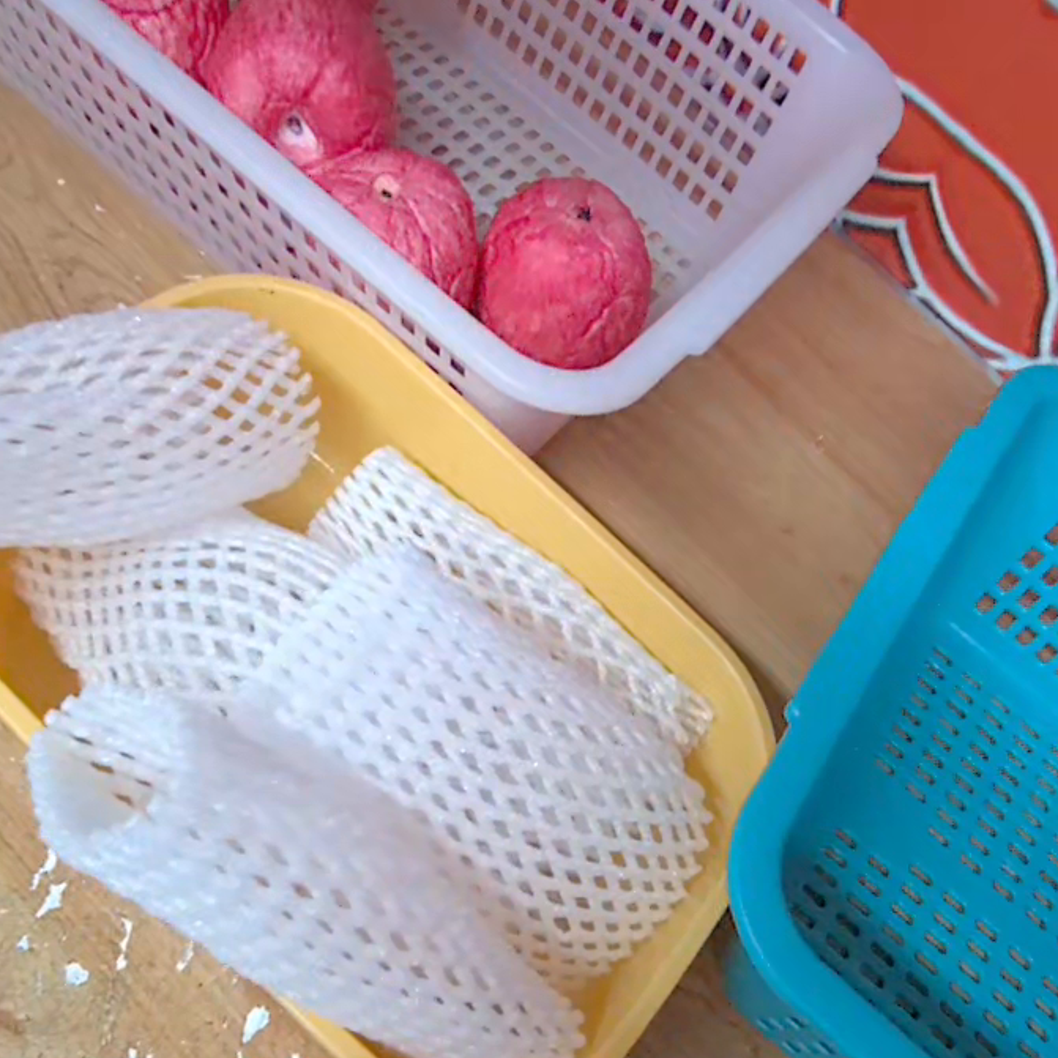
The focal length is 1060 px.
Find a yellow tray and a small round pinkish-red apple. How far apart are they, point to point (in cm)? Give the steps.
Yellow tray: pixel (385, 406), depth ≈ 36.2 cm
Small round pinkish-red apple: pixel (565, 281), depth ≈ 39.3 cm
Gap across the image ≈ 7.8 cm
Depth gap = 39.3 - 36.2 = 3.1 cm
Total distance = √(gap across the image² + depth gap²) = √(7.8² + 3.1²) = 8.4 cm
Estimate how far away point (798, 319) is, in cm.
52.4
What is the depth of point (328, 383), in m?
0.369
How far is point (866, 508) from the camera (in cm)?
48.1
